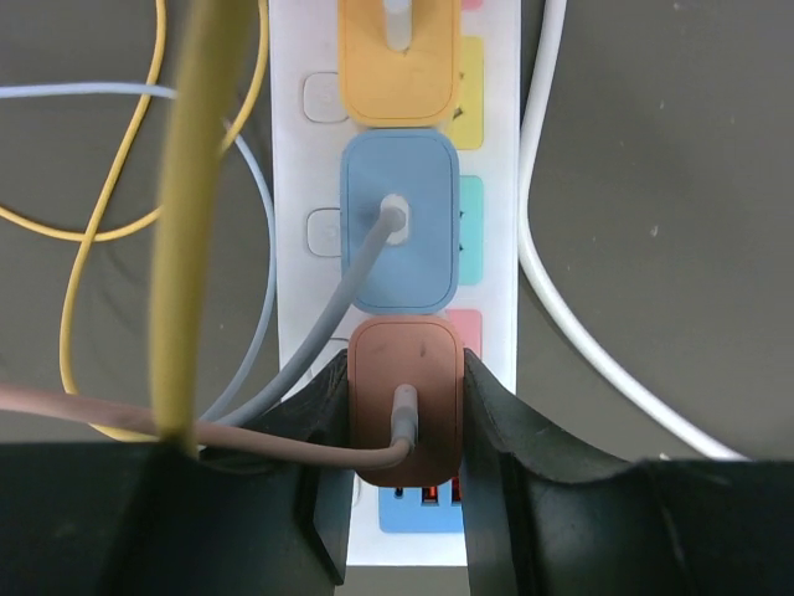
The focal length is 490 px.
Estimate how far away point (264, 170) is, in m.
0.180
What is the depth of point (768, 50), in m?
0.171
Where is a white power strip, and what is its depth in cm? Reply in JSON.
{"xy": [496, 186], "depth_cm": 15.3}
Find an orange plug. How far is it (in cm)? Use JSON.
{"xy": [400, 56], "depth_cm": 10.8}
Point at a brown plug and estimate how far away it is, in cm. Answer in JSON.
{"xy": [403, 428], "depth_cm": 10.4}
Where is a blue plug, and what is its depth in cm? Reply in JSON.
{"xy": [397, 236], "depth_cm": 11.0}
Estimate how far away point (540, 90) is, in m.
0.171
